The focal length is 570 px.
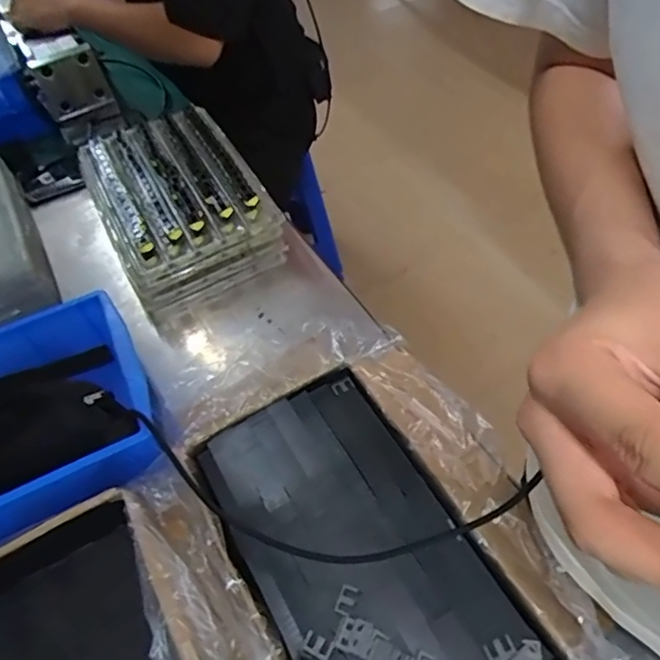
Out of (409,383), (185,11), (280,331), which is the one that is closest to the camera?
(409,383)

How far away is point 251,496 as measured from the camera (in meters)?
0.580

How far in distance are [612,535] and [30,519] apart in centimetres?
59.6

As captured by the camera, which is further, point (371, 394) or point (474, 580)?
point (371, 394)

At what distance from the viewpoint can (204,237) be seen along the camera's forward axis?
0.800 m

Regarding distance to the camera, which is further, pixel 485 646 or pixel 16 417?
pixel 16 417

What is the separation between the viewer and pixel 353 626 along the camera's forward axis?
0.486 meters

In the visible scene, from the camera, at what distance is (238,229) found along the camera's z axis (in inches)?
31.52

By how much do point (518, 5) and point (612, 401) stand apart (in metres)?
0.281

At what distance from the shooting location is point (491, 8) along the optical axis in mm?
346

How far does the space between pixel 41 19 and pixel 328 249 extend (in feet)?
2.550

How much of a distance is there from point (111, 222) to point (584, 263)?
2.374ft

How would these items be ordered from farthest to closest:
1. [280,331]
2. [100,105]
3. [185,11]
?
[100,105], [185,11], [280,331]

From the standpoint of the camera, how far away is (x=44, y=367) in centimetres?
76.1

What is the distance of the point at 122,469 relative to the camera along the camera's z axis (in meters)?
0.617

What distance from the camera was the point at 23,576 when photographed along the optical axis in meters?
0.598

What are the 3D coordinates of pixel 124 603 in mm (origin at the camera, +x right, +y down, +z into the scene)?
(-215, 288, 608)

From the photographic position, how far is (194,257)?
772 millimetres

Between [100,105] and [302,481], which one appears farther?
[100,105]

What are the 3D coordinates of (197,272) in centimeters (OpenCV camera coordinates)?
(-18.1, -7.8, 79.1)

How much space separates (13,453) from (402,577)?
412 millimetres

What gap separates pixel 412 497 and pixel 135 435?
290 mm

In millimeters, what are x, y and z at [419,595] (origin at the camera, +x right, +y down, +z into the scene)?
(81, 240, 508)
